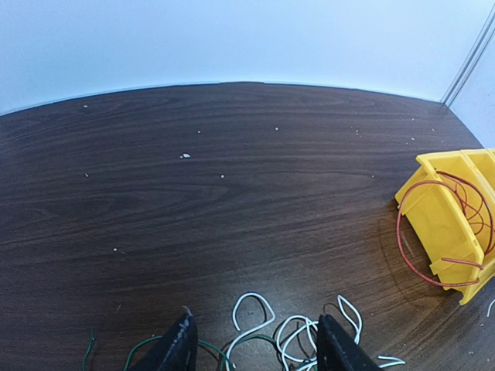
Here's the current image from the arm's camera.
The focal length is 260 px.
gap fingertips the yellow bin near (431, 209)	268 mm
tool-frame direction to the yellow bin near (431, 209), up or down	down
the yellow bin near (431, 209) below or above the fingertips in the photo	above
